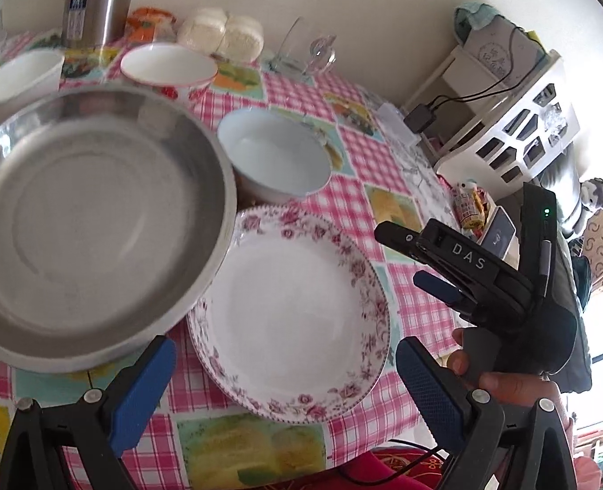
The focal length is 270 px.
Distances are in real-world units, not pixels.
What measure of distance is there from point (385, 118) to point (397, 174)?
19.8 centimetres

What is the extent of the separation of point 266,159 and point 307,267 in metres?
0.116

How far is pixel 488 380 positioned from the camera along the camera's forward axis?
0.412 feet

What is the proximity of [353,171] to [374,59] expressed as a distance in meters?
0.445

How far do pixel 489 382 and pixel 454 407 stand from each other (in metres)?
0.103

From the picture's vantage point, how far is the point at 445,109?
27.39 inches

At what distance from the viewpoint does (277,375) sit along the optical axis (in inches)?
7.50

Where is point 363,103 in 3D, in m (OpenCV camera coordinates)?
(0.142, -0.315, 0.539)

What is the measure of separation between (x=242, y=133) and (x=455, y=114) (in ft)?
2.676

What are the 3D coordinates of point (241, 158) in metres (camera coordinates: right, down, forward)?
(-0.057, -0.085, 0.251)

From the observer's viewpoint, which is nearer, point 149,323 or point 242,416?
point 149,323

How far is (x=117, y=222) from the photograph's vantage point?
0.531 feet

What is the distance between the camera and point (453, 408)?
0.061 m

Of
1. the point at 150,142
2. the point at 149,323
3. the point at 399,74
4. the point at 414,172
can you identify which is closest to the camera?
the point at 149,323

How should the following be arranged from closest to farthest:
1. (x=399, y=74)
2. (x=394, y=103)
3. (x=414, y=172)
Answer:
(x=414, y=172)
(x=399, y=74)
(x=394, y=103)

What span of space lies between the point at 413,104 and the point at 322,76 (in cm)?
32.7

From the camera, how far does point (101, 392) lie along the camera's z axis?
58 millimetres

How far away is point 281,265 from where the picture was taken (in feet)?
0.787

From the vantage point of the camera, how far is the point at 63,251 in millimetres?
132

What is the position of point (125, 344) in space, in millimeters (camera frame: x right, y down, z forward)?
(-85, 47, 106)

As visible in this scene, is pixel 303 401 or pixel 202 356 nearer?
pixel 202 356

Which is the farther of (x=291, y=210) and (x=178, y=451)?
(x=291, y=210)

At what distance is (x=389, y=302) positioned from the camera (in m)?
0.291
